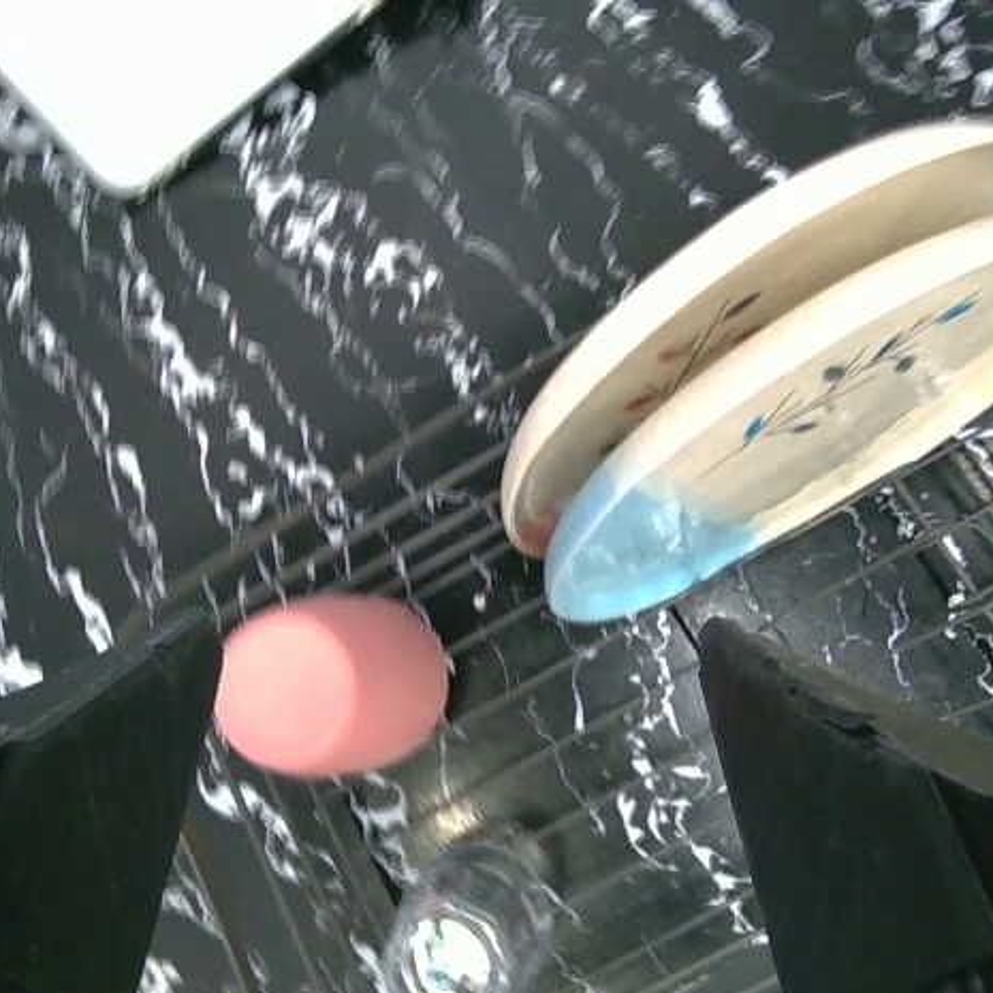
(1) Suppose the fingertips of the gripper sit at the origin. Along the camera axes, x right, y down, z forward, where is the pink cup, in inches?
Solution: (-1.8, 1.4, 5.2)
